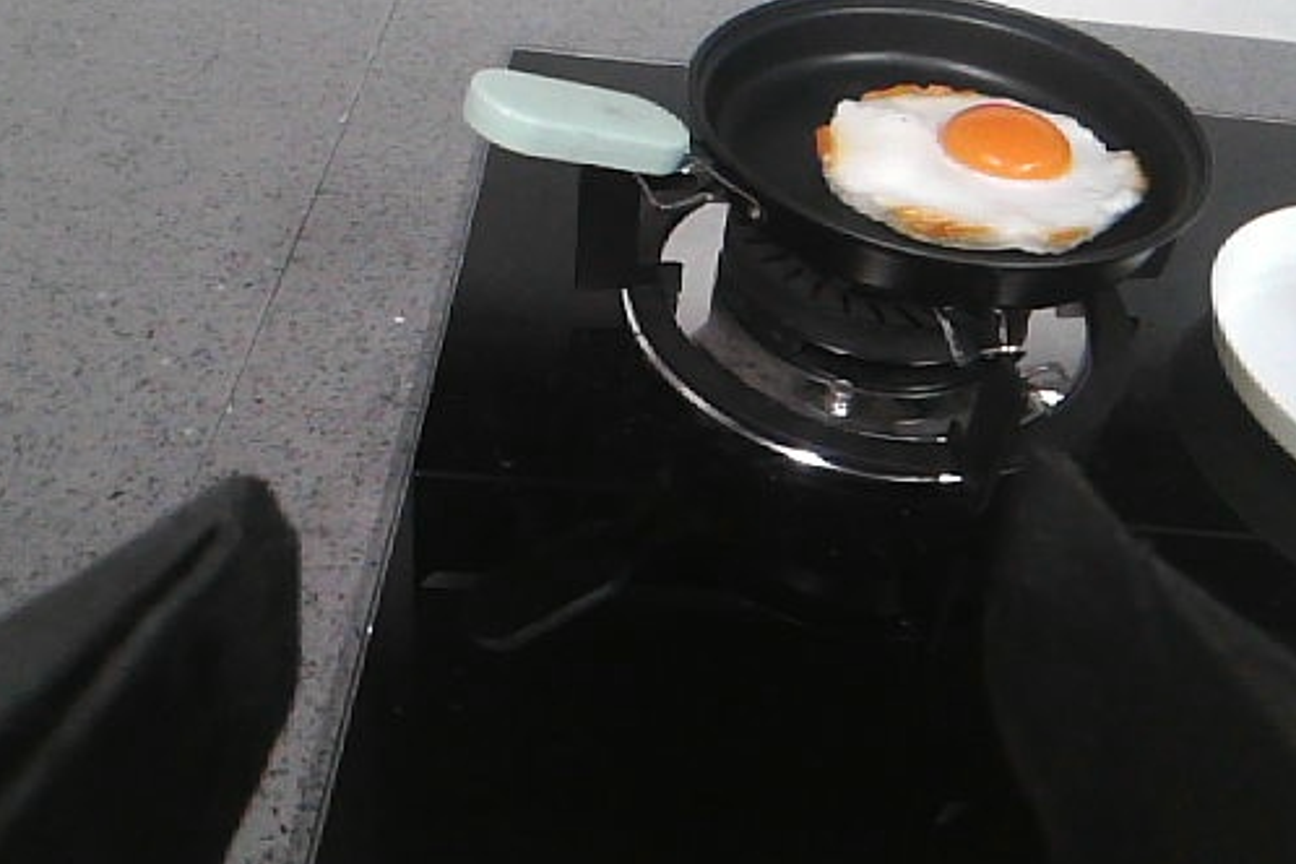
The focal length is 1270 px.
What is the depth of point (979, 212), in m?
0.386
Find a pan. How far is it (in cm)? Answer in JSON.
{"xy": [771, 71], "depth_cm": 44.5}
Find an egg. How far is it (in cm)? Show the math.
Position in the image: (951, 167)
Edges: (818, 145), (1142, 199)
Size in pixels = √((1142 - 818)² + (199 - 145)²) = 328 px
True size ≈ 10.3 cm
Distance from the camera = focal length · true size / size in pixels = 1270 · 10.3 / 328 = 39.9 cm
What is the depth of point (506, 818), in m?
0.299
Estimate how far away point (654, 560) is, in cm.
36.2
